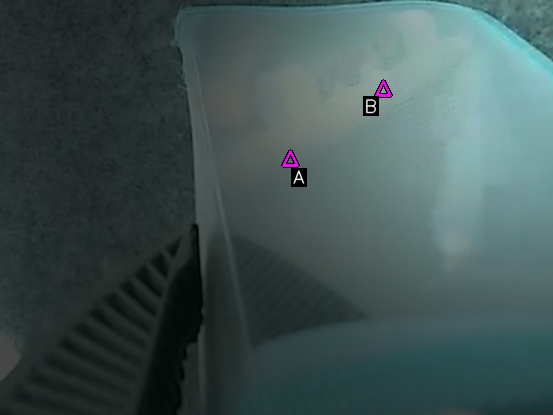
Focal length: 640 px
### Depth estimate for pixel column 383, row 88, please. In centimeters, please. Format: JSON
{"answer_cm": 23.5}

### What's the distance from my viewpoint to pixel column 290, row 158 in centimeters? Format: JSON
{"answer_cm": 21.5}

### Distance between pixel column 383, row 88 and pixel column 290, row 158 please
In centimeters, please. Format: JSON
{"answer_cm": 4.9}

